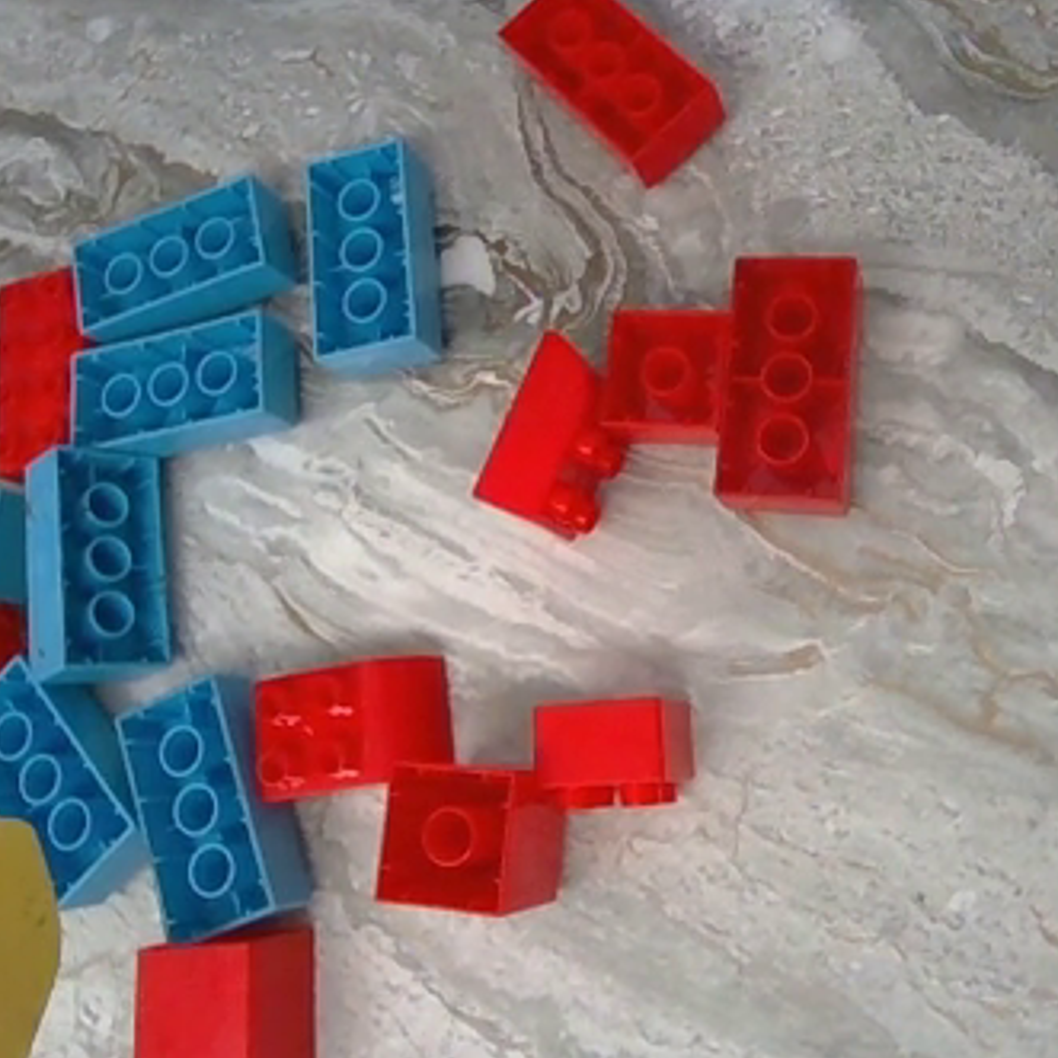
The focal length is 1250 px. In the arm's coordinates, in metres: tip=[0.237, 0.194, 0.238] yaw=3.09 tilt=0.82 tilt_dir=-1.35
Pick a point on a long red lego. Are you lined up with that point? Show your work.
Long red lego: pixel (615, 71)
Where the gripper would land if lowered vertically: (921, 840)
Gap right in the picture ≈ -0.067 m
Gap up in the picture ≈ 0.210 m
Picture right, in the arm's axes = (cos(yaw), sin(yaw)) = (cos(3.09), sin(3.09)) = (-0.999, 0.052)
Picture up, in the arm's axes = (-sin(yaw), cos(yaw)) = (-0.052, -0.999)
Move = gap right × picture right + gap up × picture up = -0.067 × (-0.999, 0.052) + 0.210 × (-0.052, -0.999) = (0.056, -0.213) m
New position = tip + move = (0.237, 0.194) + (0.056, -0.213) = (0.293, -0.019) m
Length of the move = √(0.056² + (-0.213)²) = 0.220 m
Lined up (within 0.02 m)? 0.220 ≥ 0.02, so no
